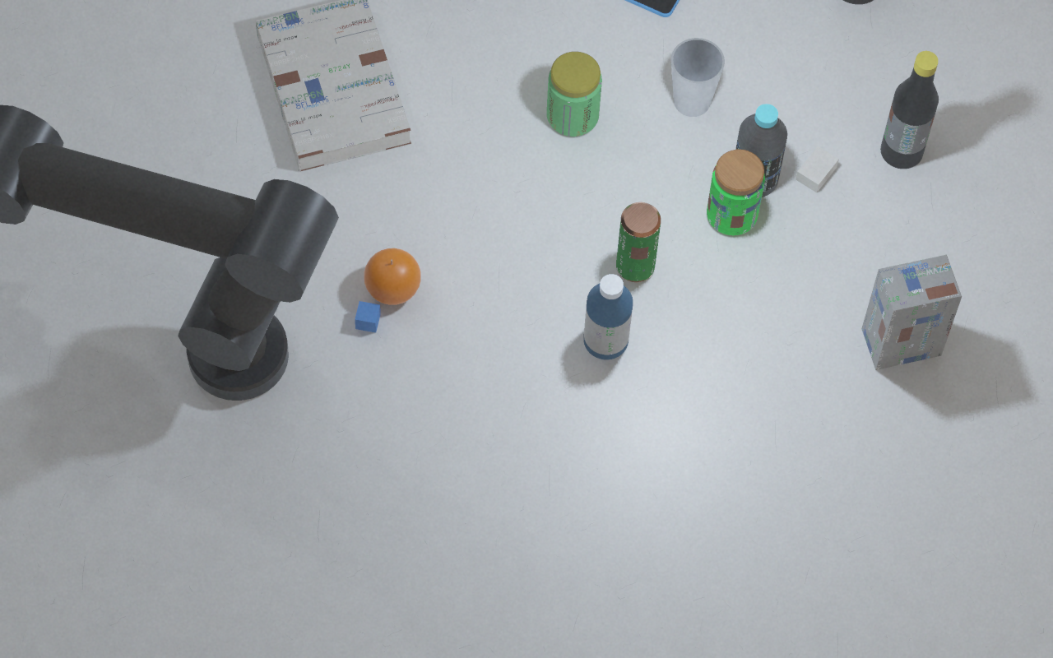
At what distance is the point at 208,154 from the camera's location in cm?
377.4

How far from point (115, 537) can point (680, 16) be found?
1.10 meters

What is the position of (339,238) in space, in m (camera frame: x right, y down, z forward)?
(-0.254, -0.122, 3.718)

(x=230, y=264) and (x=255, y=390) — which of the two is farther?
(x=255, y=390)

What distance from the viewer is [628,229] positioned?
3.58 m

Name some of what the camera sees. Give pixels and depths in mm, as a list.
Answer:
- book (332,83): 3789 mm

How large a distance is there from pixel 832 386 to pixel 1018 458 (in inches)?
10.26

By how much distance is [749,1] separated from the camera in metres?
3.91

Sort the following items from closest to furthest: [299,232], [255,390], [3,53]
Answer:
1. [299,232]
2. [255,390]
3. [3,53]

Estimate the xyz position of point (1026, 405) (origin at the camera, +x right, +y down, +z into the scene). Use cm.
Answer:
(66.3, 10.1, 362.5)

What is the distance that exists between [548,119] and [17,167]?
0.80 m

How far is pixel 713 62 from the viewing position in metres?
3.77

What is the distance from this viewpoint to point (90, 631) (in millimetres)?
3453

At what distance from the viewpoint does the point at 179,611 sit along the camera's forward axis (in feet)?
11.38

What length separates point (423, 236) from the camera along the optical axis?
372.2 cm

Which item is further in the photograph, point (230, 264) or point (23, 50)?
point (23, 50)

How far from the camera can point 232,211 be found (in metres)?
3.27

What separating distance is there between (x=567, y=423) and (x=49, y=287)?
2.366 feet
